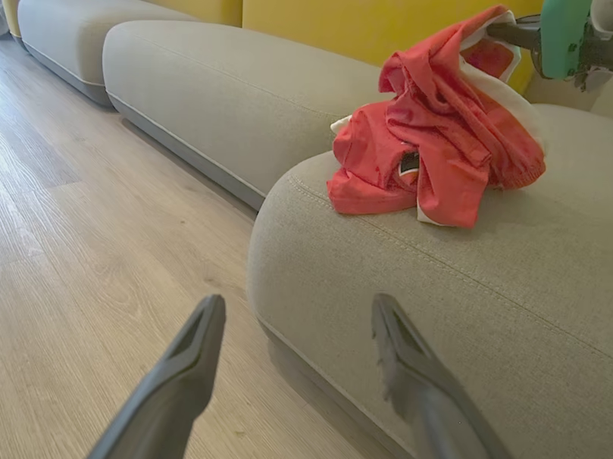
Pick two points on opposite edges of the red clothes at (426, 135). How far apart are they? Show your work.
Physical span ≈ 17.2 cm
Edge pixels: (406, 50), (448, 226)
Apparent span = √((448 − 406)² + (226 − 50)²) = 181 px
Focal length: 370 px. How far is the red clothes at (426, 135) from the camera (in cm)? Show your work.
Distance = focal length × physical span / apparent span = 370 × 17.2 / 181 = 35.2 cm
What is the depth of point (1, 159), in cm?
109.8
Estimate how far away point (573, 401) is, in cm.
29.2
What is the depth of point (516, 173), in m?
0.358
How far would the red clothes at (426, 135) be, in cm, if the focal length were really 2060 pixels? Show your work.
Distance = focal length × physical span / apparent span = 2060 × 17.2 / 181 = 195.8 cm
